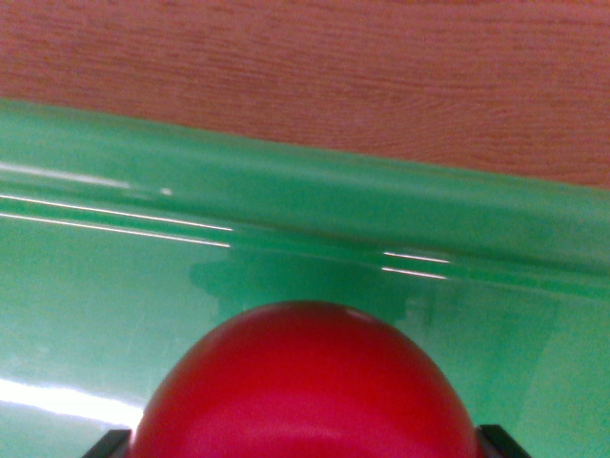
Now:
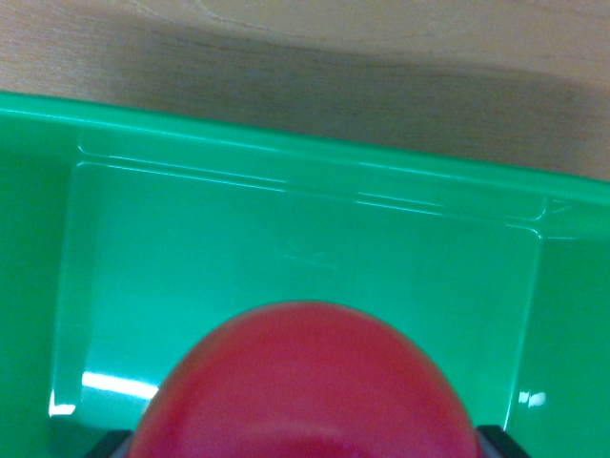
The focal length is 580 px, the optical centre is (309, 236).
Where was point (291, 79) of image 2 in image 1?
[269, 30]
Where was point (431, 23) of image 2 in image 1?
out of view
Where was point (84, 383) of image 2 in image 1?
out of view
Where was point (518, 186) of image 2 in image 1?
out of view
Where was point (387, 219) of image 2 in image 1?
[457, 304]
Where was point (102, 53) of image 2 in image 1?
out of view
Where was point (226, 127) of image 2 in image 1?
[26, 121]
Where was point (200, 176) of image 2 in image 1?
[91, 220]
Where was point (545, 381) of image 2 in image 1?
out of view
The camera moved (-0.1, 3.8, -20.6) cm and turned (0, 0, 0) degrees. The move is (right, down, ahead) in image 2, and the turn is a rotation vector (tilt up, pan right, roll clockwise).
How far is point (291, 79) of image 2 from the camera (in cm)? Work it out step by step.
Same point in image 1: (269, 30)
Lens distortion: small
With the camera's turn undone = (269, 30) rotated by (0, 0, 0) degrees = (269, 30)
Parallax in y = 30 - 79 = -49 px
Pixels from centre = 30 - 236 = -206 px
Depth = (focal length · move down - pixels from centre · move ahead) / parallax = (580 · 3.8 - (-206) · (-20.6)) / (-49) = (2204 - 4243.6) / (-49) = -2039.6 / (-49) = 41.6 cm
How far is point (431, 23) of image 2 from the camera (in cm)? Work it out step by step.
Same point in image 1: out of view, so can't triangulate
Depth by eye ≈ 41.2 cm
